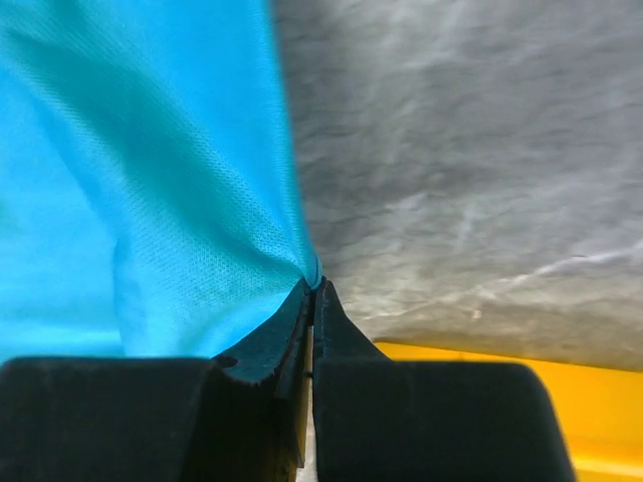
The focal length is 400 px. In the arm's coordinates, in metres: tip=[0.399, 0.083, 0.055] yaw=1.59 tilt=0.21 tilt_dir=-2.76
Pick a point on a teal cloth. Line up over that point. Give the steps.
Teal cloth: at (155, 240)
Going straight down, the gripper lands at: (325, 225)
Error right in the picture ≈ -0.076 m
Error up in the picture ≈ -0.004 m
Picture right, in the arm's axes = (cos(yaw), sin(yaw)) = (cos(1.59), sin(1.59)) = (-0.019, 1.000)
Picture up, in the arm's axes = (-sin(yaw), cos(yaw)) = (-1.000, -0.019)
Move = error right · picture right + error up · picture up = -0.076 · (-0.019, 1.000) + (-0.004) · (-1.000, -0.019) = (0.005, -0.076) m
Goal = tip + move = (0.399, 0.083) + (0.005, -0.076) = (0.404, 0.007) m
Length of the move = √(0.005² + (-0.076)²) = 0.076 m
Lined up to begin with (within 0.02 m)? 0.076 ≥ 0.02, so no
